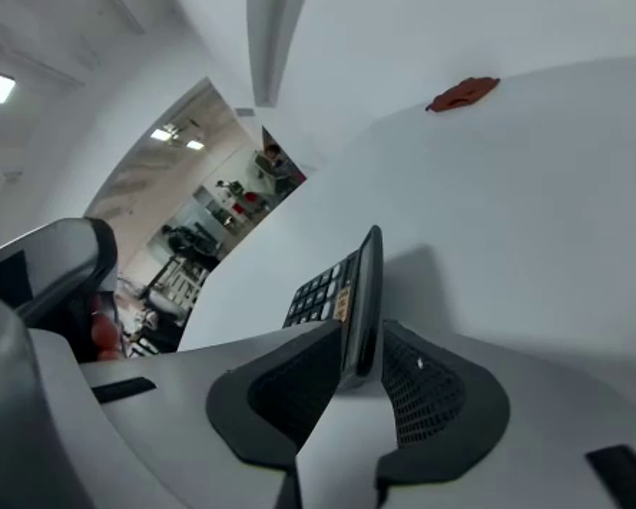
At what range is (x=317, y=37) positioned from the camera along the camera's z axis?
0.565m

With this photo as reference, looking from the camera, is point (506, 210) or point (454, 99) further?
point (454, 99)

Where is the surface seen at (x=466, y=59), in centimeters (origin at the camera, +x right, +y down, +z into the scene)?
(30.9, -40.9, 27.9)

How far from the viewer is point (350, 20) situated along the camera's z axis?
1.317ft

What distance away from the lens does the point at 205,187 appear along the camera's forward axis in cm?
471.5

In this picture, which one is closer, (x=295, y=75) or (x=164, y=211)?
(x=295, y=75)

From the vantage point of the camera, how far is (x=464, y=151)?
0.226m

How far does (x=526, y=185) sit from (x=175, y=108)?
2543mm

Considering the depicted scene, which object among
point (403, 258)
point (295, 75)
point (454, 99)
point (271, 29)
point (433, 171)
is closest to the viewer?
point (403, 258)

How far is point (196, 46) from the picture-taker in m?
1.381

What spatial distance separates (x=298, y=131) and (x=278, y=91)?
504 millimetres

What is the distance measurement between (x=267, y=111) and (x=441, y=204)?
2148mm

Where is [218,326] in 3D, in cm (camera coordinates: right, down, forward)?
(-19.7, 14.5, 42.1)

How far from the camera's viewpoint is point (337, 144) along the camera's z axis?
4.363 feet

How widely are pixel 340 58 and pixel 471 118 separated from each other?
0.615 metres

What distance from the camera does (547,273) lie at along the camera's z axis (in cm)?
9.3

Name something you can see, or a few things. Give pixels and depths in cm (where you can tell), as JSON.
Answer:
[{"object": "calculator", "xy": [350, 284]}, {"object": "red scrap", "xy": [461, 95], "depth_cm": 30.0}]

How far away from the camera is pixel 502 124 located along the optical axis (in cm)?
19.6
